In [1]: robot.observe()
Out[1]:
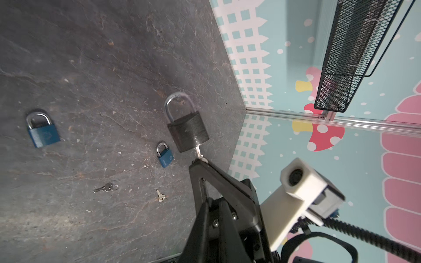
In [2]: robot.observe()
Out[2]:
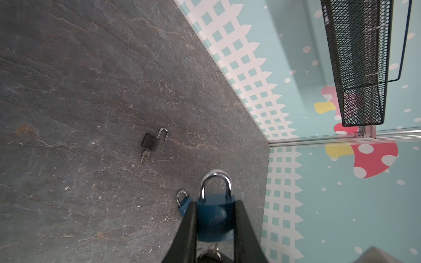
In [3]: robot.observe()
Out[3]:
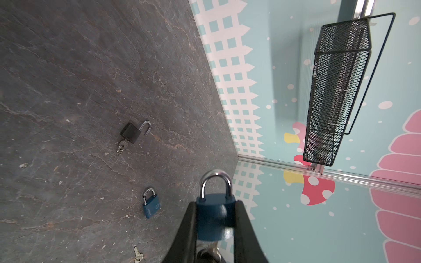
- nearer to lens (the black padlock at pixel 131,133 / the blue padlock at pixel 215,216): The blue padlock.
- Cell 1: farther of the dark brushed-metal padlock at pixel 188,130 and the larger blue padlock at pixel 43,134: The larger blue padlock.
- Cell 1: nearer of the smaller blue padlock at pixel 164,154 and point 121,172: Point 121,172.
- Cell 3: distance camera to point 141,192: 33.9 cm.
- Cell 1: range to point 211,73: 53.2 cm.
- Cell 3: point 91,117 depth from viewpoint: 24.6 cm.
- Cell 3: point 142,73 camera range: 32.2 cm.
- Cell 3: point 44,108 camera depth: 19.9 cm.
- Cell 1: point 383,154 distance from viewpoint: 63.1 cm.
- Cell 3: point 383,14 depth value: 31.2 cm.
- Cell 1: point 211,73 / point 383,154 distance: 79.6 cm.
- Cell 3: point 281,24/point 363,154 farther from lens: Point 363,154.
